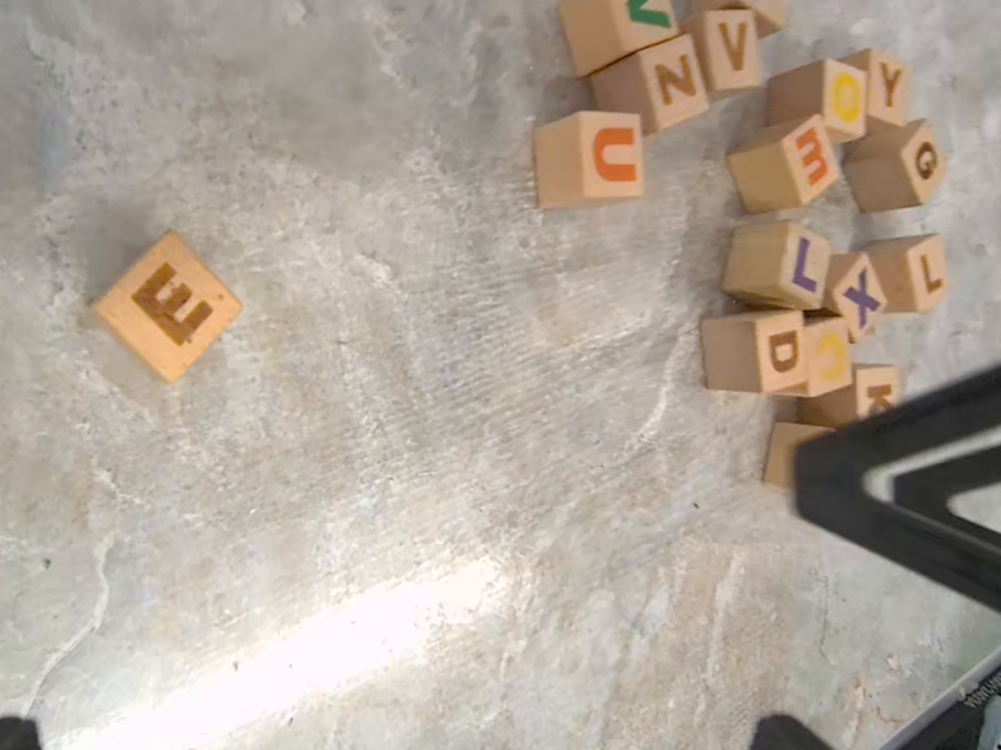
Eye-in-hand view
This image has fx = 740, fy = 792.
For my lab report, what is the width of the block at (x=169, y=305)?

2.9 cm

